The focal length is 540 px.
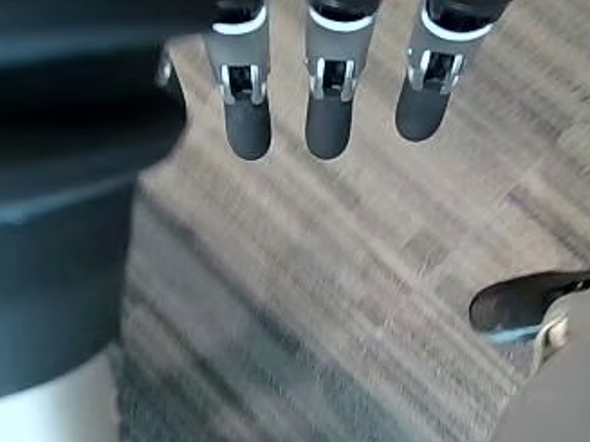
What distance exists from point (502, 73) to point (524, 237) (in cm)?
17.8

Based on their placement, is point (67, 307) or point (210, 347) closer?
point (67, 307)

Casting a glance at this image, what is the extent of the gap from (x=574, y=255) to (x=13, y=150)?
0.613 m

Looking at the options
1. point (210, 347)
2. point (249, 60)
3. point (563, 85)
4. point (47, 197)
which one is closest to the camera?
point (47, 197)

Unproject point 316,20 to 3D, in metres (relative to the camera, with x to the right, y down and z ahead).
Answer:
(0.006, -0.051, 0.147)

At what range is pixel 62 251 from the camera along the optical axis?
0.063 m

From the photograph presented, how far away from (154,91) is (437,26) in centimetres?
9.2

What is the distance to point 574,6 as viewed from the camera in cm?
58.7

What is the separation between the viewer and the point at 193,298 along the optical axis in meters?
0.740

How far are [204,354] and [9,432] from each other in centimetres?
68.9

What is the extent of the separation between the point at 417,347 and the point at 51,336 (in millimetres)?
602

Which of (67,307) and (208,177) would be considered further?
(208,177)

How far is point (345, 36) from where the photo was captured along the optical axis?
0.150 metres

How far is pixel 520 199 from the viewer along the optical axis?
59.5 centimetres

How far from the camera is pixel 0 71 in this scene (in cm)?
5.1

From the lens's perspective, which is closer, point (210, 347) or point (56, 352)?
point (56, 352)

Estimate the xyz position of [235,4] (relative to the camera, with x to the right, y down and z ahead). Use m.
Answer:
(-0.013, -0.048, 0.128)

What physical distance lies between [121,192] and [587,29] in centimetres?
63.3

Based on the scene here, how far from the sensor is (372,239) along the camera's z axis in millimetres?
651

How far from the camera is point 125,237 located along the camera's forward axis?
7.2 centimetres

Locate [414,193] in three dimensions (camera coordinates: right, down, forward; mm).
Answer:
(137, -30, 636)

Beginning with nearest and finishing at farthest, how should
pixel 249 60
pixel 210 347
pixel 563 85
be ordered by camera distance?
1. pixel 249 60
2. pixel 563 85
3. pixel 210 347

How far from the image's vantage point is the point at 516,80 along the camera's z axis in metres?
0.602
